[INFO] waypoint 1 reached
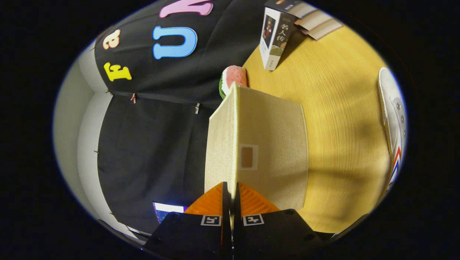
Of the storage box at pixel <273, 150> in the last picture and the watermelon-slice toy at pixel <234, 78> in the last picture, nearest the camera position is the storage box.
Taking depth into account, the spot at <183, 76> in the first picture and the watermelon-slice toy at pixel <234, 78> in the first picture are 505 mm apart.
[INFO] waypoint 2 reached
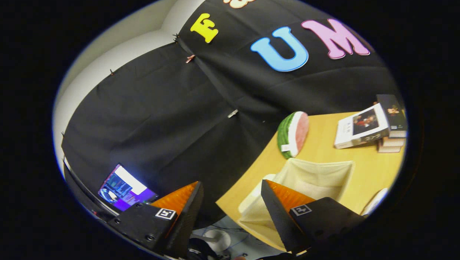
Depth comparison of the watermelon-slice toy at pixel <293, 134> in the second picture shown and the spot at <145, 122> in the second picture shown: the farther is the spot at <145, 122> in the second picture shown.
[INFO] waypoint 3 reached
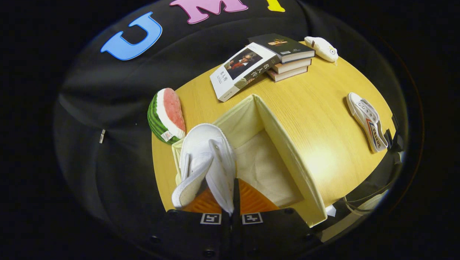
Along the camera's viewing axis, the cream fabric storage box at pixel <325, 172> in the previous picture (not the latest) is 237 mm out.
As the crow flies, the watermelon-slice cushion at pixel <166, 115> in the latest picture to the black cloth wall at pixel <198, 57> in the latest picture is 408 mm.
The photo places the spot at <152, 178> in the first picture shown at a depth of 885 mm.
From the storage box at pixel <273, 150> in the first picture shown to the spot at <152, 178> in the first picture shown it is 1170 mm.
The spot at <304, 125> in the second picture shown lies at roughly 505 mm from the camera.
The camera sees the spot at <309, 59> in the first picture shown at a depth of 207 mm.
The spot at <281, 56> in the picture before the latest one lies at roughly 542 mm from the camera.
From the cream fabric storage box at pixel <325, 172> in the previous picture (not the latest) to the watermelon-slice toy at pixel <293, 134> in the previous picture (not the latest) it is 278 mm.
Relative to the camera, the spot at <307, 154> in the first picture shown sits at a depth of 206 mm.
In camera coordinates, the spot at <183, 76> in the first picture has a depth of 792 mm.
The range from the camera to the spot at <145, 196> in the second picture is 610 mm.
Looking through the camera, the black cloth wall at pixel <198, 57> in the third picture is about 528 mm away.
